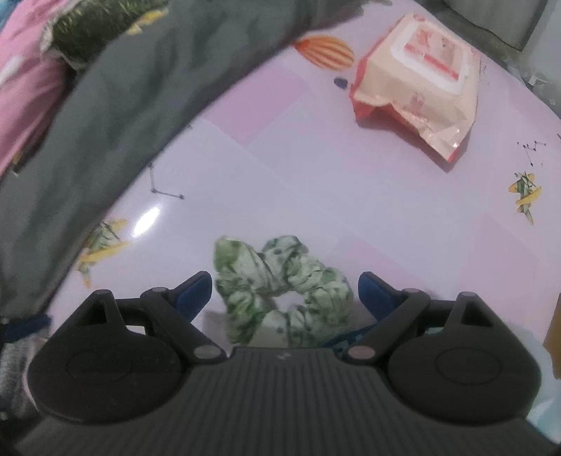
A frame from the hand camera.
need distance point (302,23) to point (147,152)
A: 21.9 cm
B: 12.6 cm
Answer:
A
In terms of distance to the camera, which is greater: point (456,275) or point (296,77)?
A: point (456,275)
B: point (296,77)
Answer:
B
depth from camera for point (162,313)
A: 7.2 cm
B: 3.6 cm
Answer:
A
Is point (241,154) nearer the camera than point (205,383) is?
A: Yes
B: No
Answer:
B
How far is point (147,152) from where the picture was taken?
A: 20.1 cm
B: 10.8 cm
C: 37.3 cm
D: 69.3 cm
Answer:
A
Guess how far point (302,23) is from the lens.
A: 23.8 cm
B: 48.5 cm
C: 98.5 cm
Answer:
A
